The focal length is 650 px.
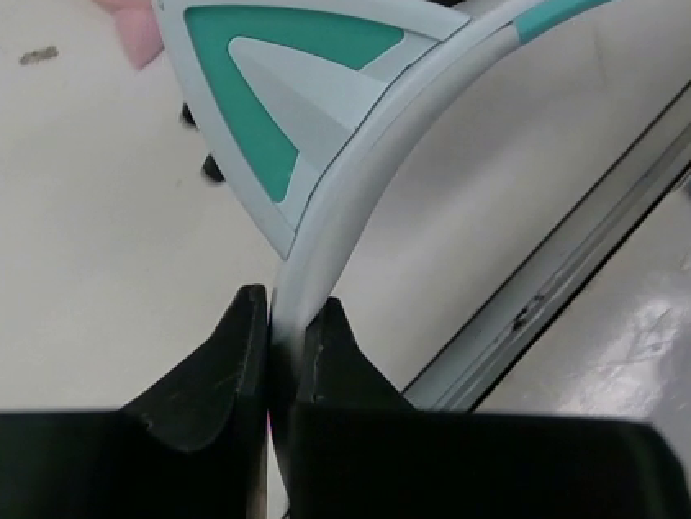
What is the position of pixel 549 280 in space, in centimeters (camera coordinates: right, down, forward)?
(14.6, 1.5, 46.9)

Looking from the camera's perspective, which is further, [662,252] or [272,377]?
[662,252]

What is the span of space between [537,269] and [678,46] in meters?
0.227

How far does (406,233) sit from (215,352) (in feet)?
1.241

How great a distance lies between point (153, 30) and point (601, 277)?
1.259 feet

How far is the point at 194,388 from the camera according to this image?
8.7 cm

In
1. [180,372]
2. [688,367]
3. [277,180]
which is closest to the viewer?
[180,372]

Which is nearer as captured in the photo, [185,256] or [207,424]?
[207,424]

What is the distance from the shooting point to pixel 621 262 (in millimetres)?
466

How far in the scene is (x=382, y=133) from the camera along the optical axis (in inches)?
4.33

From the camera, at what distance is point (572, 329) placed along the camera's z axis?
453mm

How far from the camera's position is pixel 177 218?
0.468 metres

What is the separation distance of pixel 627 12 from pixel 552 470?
58.1 centimetres

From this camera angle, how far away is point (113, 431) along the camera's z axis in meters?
0.040

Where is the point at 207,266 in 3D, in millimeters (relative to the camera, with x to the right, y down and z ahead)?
(-100, 4, 460)

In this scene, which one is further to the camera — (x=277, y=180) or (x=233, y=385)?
(x=277, y=180)

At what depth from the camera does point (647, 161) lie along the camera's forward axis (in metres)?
0.495

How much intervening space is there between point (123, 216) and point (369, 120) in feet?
1.296

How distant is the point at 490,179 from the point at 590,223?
3.14 inches

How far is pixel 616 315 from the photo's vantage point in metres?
0.456

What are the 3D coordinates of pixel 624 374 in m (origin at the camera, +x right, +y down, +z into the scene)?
(0.190, 0.078, 0.447)

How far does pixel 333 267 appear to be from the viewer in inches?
4.71

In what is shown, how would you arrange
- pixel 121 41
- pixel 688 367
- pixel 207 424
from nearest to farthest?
1. pixel 207 424
2. pixel 688 367
3. pixel 121 41
